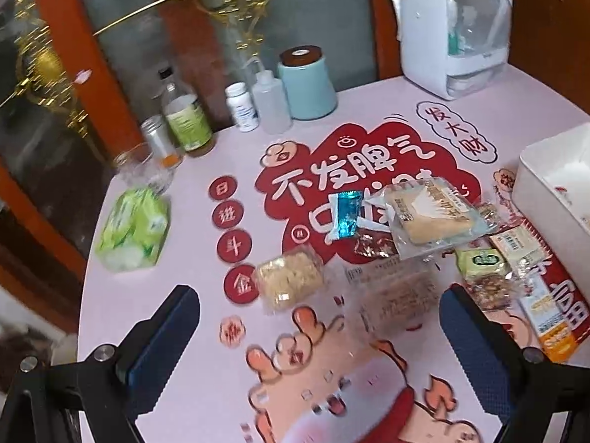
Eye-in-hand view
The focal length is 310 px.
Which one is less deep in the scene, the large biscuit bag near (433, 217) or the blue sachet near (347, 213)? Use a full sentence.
Of the two, the large biscuit bag near (433, 217) and the blue sachet near (347, 213), the one nearest the camera is the large biscuit bag.
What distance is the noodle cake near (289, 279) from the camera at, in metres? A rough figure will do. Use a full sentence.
From where the picture was taken, the noodle cake near (289, 279) is about 0.36 m away.
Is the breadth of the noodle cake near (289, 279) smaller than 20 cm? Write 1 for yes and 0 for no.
1
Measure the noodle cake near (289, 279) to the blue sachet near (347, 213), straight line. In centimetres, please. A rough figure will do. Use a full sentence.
The vector from the noodle cake near (289, 279) to the blue sachet near (347, 213) has a length of 12 cm.
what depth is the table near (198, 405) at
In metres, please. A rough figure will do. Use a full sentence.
Measured from the camera, the table near (198, 405) is 0.28 m away.
